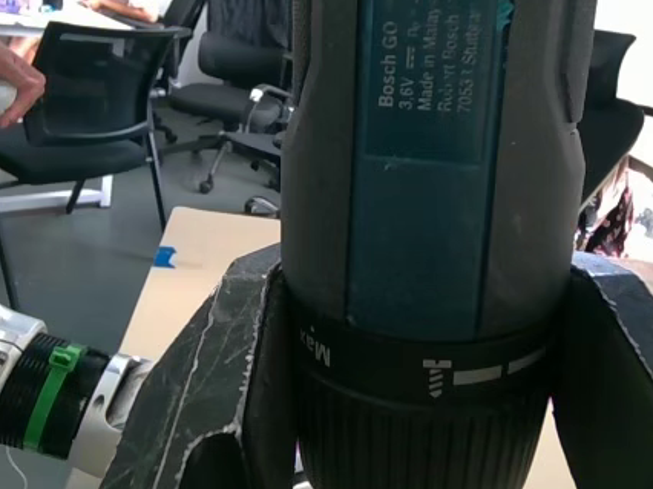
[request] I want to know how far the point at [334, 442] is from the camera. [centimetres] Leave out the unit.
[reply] 8.2
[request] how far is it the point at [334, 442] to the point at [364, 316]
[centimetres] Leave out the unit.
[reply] 2.1
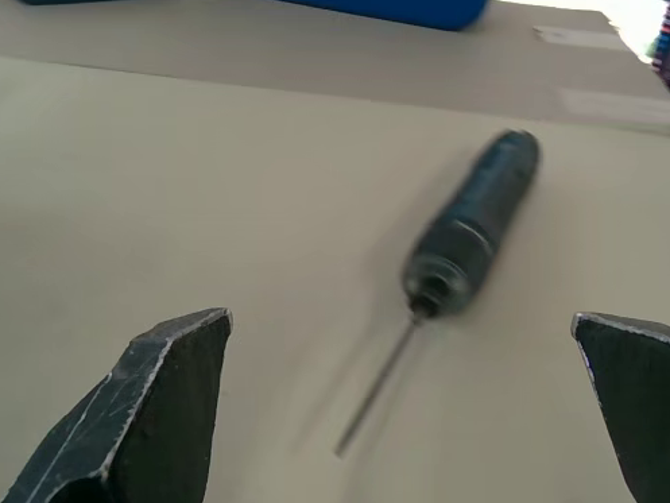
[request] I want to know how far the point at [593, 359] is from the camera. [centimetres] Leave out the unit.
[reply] 9.3
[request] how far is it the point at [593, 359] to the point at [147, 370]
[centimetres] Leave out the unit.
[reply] 7.6
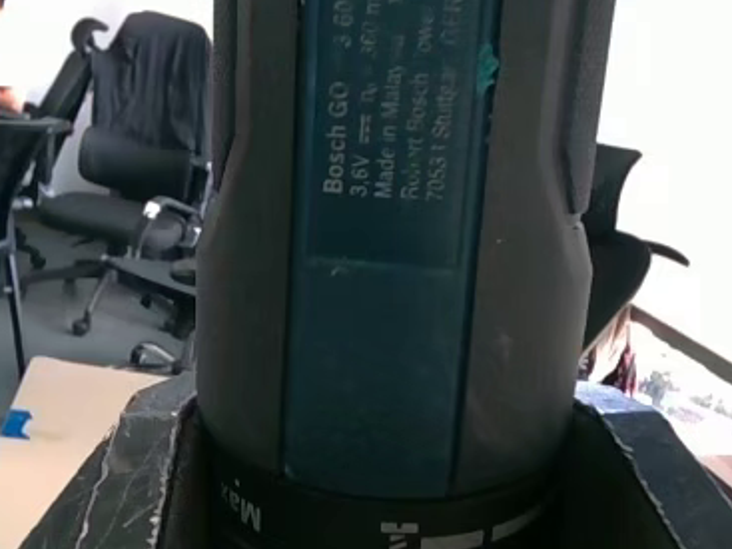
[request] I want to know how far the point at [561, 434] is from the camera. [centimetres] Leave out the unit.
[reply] 7.6
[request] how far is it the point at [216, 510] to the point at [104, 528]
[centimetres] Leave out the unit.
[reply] 1.7
